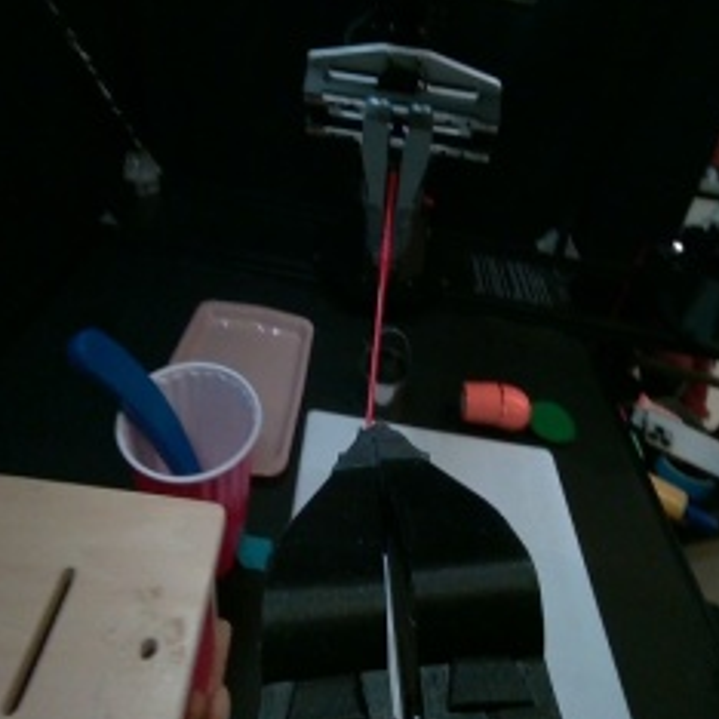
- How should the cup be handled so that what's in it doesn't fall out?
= Keep it upright.
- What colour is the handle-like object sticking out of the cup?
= Dark blue
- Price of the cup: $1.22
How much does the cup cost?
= The cup costs $1.22.
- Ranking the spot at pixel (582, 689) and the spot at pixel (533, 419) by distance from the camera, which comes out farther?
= spot at pixel (533, 419)
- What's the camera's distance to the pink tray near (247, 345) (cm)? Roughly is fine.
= 61
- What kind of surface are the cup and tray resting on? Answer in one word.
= Table
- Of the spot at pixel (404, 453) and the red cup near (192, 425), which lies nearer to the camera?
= spot at pixel (404, 453)
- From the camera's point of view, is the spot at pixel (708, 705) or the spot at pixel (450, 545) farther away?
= spot at pixel (708, 705)
